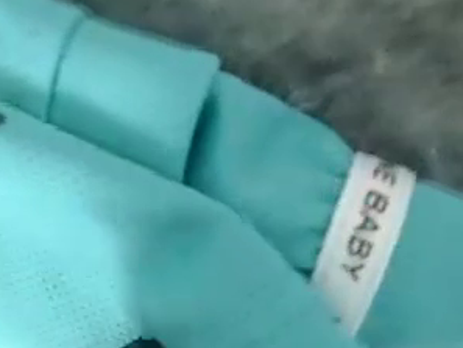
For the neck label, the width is 12 mm.
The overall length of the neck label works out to 27 mm.
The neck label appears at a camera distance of 123 mm.
